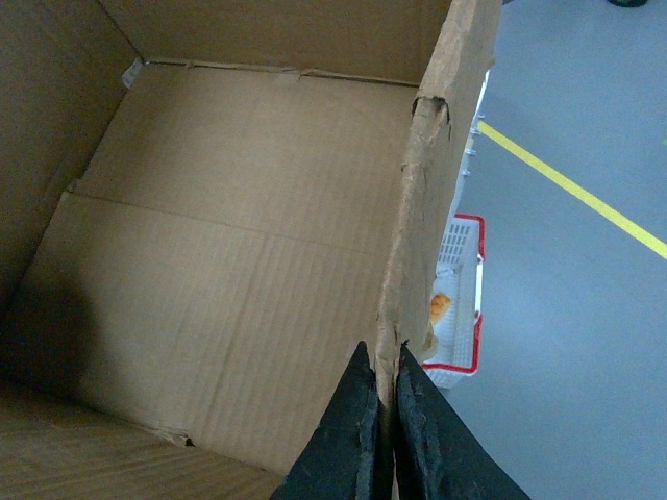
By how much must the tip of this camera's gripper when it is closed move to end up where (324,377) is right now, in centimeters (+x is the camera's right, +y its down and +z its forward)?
(-1.9, 5.2, 16.0)

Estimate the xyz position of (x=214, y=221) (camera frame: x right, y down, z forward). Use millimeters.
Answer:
(-93, -27, 307)

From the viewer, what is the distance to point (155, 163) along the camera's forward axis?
1.095ft

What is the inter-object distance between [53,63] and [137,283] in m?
0.168

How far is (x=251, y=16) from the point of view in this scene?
11.50 inches

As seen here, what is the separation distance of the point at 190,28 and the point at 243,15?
0.055 meters

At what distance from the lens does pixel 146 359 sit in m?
0.275

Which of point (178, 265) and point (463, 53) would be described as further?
point (178, 265)

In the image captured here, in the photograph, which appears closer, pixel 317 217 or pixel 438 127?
pixel 438 127

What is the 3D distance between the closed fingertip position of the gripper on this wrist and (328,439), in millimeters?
35

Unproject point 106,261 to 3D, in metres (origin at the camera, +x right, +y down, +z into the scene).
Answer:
(-0.173, 0.003, 0.307)

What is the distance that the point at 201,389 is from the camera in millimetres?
263

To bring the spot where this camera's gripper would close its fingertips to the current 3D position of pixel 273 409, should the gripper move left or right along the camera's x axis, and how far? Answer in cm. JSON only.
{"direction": "left", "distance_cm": 5.1}

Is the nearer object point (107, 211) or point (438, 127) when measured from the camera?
point (438, 127)

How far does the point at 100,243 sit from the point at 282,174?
14.7cm

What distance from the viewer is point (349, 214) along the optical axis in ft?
0.966

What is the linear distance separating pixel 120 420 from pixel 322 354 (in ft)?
0.462

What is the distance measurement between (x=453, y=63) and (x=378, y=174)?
0.632ft

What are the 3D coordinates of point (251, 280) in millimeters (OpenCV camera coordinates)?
(-61, 15, 286)

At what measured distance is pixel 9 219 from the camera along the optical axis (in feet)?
0.968

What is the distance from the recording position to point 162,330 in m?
0.282

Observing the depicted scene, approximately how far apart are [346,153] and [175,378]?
0.195m

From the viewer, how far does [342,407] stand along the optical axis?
0.245ft

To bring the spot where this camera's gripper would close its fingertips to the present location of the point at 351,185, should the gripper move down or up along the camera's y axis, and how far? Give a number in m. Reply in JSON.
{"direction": "up", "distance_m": 0.075}

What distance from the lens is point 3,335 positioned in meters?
0.297
